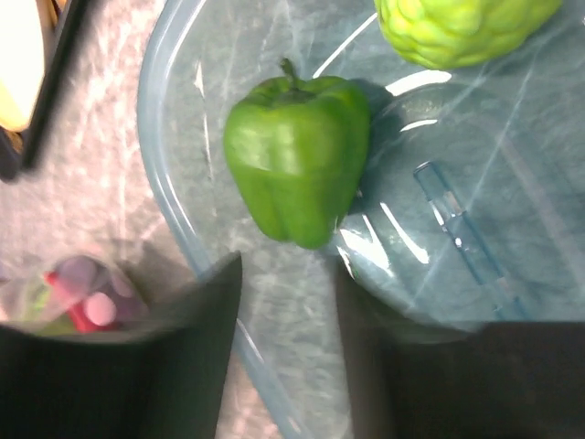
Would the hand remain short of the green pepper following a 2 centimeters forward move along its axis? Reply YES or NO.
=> YES
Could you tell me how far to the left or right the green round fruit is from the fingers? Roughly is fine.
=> Right: 6 centimeters
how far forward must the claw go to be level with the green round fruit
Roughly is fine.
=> 5 centimeters
